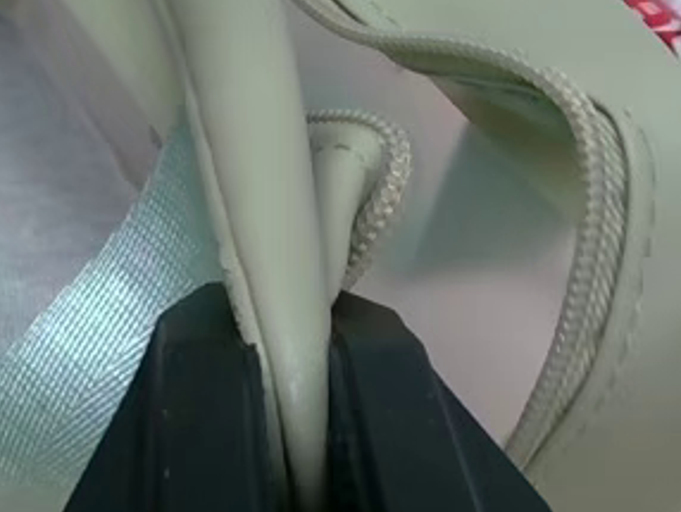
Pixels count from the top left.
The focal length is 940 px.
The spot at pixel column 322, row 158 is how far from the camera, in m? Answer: 0.093 m.
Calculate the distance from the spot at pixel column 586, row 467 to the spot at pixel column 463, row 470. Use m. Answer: 0.038 m.
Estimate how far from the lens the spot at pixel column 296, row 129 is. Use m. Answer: 0.088 m.
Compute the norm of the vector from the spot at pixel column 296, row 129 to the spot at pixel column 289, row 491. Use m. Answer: 0.033 m.
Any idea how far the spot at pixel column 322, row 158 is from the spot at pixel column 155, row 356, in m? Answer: 0.029 m.
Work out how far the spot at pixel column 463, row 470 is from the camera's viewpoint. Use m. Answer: 0.070 m.
